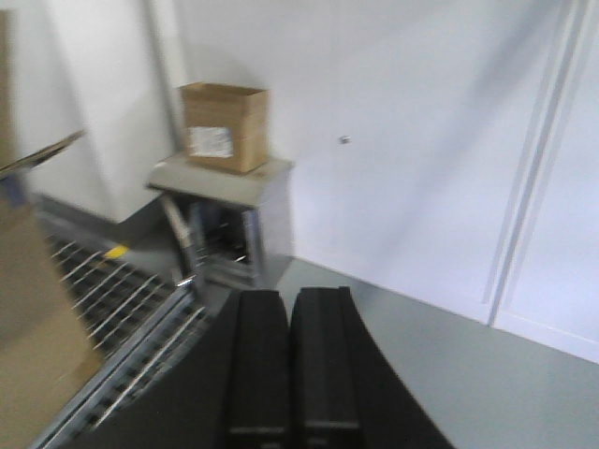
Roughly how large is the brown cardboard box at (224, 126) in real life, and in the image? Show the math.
Physical span ~ 25.0 cm
Edges: (224, 85), (224, 168)
Span in the image = 168 - 85 = 83 px
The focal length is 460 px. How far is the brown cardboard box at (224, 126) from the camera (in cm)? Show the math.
Distance from the camera = focal length * physical span / span in the image = 460 * 25.0 / 83 = 138.6 cm
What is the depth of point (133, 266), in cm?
127.3
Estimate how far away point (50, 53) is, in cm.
132.3
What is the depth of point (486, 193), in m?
1.09
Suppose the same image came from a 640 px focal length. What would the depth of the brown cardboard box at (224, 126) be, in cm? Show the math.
Distance from the camera = focal length * physical span / span in the image = 640 * 25.0 / 83 = 192.8 cm
